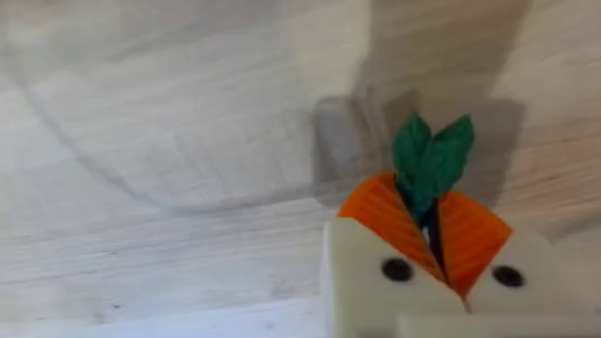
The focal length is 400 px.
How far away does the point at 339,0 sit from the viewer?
0.179m

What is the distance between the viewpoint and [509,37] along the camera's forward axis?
0.599ft

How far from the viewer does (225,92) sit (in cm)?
20.8

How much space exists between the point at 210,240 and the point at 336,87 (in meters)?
0.131

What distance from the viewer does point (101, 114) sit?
8.66 inches

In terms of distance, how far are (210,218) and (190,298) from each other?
0.258 ft

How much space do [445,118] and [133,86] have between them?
162 millimetres

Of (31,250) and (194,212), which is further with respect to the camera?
(31,250)

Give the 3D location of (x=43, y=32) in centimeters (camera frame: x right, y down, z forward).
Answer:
(-12.4, -6.6, 19.8)

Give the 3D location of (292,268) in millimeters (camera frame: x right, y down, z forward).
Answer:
(-6, 68, 272)

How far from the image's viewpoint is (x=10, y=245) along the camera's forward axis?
0.279 metres

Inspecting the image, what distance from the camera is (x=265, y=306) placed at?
293 millimetres

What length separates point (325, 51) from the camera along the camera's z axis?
0.632 ft

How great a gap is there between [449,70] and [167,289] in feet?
0.774

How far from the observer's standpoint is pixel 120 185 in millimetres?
245

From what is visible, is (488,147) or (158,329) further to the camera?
(158,329)

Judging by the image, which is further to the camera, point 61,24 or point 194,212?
point 194,212

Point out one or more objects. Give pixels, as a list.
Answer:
- vegetable [430,160]
